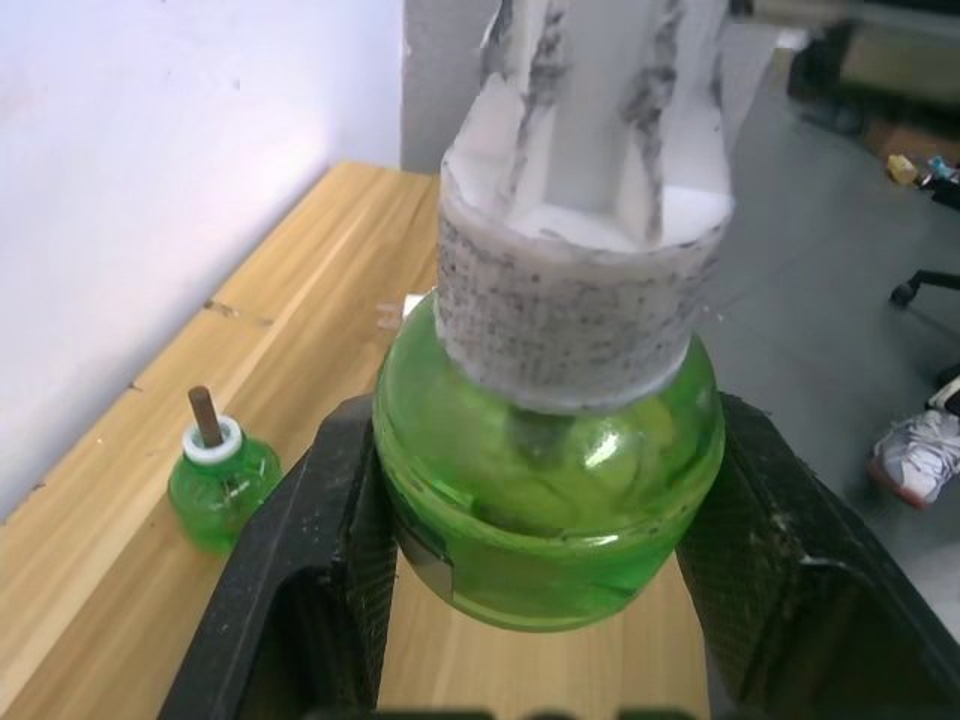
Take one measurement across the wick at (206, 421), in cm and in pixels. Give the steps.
Actual size: about 2.6 cm
Opposite edges: (196, 385), (214, 446)
Size in the image = sqrt((214 - 196)^2 + (446 - 385)^2) = 64 px
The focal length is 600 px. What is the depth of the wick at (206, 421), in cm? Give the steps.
Depth = focal length * actual size / size in the image = 600 * 2.6 / 64 = 24.4 cm
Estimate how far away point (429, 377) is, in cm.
6.4
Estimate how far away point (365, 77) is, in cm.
57.9
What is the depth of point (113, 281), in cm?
29.7
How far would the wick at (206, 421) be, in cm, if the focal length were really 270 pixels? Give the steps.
Depth = focal length * actual size / size in the image = 270 * 2.6 / 64 = 11.0 cm
